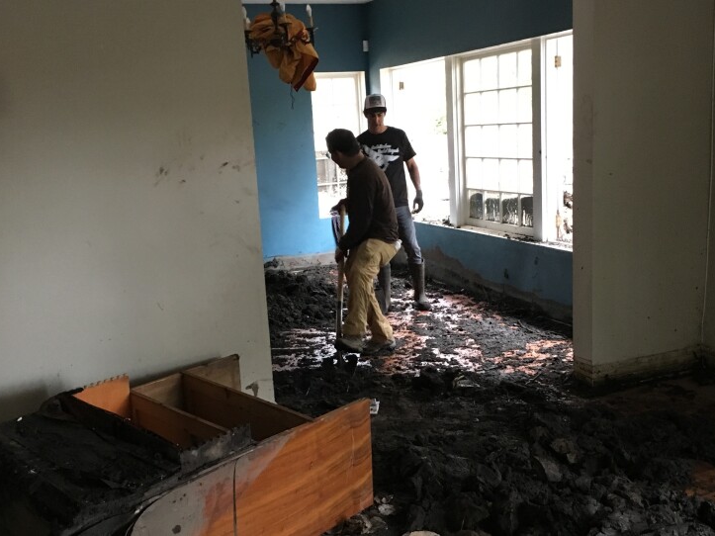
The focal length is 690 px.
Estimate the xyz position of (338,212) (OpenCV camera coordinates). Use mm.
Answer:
(-138, -411, 5076)

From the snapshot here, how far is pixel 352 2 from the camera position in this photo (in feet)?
23.9

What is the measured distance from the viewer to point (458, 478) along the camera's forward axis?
2698 mm

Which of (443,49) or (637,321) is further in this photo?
(443,49)

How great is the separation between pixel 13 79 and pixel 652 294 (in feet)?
10.8

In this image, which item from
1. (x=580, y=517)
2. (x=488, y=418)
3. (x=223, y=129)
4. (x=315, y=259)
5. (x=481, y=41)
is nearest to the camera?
(x=580, y=517)

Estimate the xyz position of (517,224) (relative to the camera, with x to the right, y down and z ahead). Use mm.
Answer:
(1322, -355, 5676)

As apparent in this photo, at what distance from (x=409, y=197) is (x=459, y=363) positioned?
128 inches

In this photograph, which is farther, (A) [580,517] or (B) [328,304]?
(B) [328,304]

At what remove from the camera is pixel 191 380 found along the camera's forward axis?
285 cm

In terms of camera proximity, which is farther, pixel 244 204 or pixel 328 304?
pixel 328 304

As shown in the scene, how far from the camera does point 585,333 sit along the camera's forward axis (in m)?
3.77

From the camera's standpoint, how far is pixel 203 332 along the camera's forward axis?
3.00 m

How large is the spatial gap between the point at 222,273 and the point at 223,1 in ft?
3.69

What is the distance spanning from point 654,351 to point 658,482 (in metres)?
1.34

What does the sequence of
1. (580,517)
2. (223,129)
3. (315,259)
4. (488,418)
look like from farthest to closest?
(315,259) → (488,418) → (223,129) → (580,517)

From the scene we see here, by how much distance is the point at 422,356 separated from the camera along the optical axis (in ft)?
14.8

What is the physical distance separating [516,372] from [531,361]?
220 mm

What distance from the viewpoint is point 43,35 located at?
2.55m

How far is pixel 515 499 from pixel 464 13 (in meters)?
4.38

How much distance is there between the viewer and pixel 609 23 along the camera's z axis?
3450 mm

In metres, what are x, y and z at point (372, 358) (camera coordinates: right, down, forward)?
(0.10, 0.60, 4.55)

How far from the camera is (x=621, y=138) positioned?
3.60m
